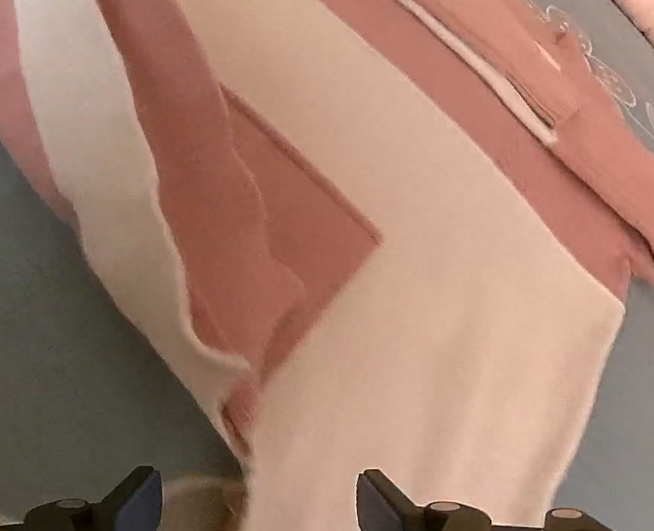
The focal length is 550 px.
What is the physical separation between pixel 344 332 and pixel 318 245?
0.039 m

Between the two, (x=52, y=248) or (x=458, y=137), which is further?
(x=458, y=137)

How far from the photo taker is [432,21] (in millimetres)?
345

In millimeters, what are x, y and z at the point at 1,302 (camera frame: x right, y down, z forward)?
(-109, 9, 163)

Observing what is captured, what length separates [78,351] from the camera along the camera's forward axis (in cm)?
16.9

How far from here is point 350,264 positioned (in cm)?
23.6

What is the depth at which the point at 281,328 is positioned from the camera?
207mm

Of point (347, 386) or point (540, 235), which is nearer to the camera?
point (347, 386)

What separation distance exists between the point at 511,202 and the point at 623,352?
0.401 ft

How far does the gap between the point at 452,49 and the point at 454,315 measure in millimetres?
201

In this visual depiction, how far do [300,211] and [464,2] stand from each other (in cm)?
24.5

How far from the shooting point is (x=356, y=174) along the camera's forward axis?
0.852 ft

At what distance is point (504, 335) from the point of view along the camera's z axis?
0.264 m

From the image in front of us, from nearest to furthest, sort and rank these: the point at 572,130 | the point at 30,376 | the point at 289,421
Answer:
the point at 30,376 → the point at 289,421 → the point at 572,130

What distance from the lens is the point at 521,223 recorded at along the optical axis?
1.011ft

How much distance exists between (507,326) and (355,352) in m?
0.094

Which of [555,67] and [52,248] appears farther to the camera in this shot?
[555,67]

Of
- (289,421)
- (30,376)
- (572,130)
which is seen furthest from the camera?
(572,130)

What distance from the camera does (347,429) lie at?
203mm

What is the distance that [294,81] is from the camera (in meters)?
0.269

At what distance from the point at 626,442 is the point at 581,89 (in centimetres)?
29.3

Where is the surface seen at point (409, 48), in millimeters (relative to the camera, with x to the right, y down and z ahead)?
(54, -138, 329)

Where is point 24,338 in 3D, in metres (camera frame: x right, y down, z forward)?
(-0.100, 0.022, 0.162)
